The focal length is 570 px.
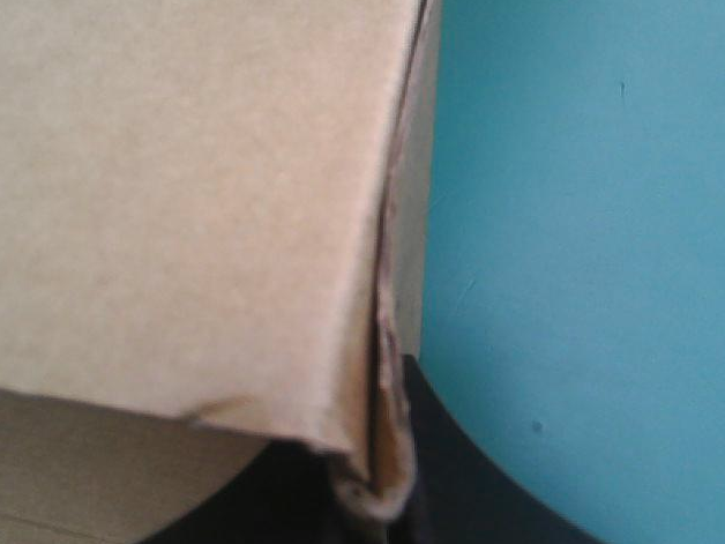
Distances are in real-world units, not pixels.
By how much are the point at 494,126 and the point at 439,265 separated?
78 millimetres

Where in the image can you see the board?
[193,202]

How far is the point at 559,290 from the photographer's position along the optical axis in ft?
0.819

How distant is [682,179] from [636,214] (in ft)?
0.083

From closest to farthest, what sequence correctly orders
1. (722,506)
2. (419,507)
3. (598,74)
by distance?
(419,507)
(722,506)
(598,74)

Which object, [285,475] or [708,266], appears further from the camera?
[708,266]

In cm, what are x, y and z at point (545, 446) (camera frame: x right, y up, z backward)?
(7.3, -6.9, -23.1)

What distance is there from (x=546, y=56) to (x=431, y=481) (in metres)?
0.268

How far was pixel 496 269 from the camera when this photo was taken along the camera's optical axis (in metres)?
0.259

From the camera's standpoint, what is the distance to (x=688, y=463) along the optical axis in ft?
0.712

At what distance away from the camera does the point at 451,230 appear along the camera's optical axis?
27.1 centimetres

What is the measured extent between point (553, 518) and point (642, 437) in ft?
0.599

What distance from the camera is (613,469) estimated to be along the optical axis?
22.3 centimetres

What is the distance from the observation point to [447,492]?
0.073 m

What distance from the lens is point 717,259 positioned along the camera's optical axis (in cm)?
23.7

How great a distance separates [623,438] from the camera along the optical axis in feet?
0.739

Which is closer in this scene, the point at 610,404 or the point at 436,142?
the point at 610,404

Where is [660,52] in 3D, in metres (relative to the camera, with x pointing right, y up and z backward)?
(0.144, 0.106, -0.274)
